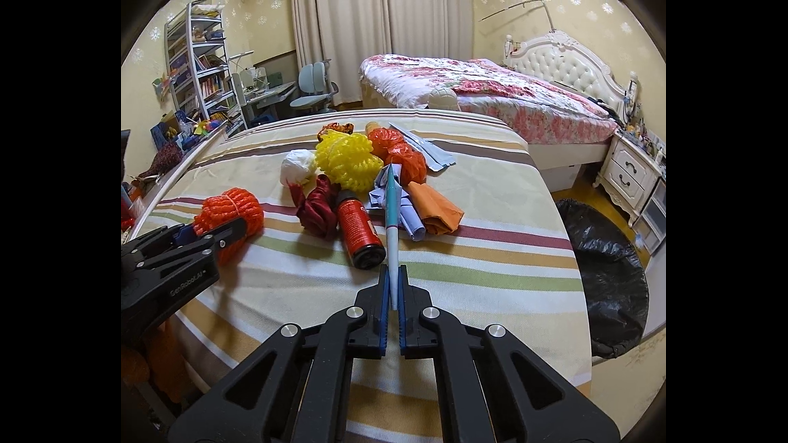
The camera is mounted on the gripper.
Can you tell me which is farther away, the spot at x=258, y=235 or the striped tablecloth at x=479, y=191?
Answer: The striped tablecloth at x=479, y=191, it's more distant.
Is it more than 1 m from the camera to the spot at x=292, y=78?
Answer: yes
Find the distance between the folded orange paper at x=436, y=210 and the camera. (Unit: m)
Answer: Roughly 0.148 m from the viewpoint.
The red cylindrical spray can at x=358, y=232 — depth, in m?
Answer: About 0.137 m.
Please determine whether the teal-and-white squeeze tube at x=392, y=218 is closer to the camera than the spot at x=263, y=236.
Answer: yes
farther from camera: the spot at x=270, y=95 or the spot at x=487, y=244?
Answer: That would be the spot at x=270, y=95.
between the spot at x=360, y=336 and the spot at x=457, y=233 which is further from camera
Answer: My answer is the spot at x=457, y=233.
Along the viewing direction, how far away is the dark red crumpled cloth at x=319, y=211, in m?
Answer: Maybe 0.151 m.
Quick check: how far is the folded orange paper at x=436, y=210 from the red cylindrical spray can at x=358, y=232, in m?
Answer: Somewhere around 0.057 m.
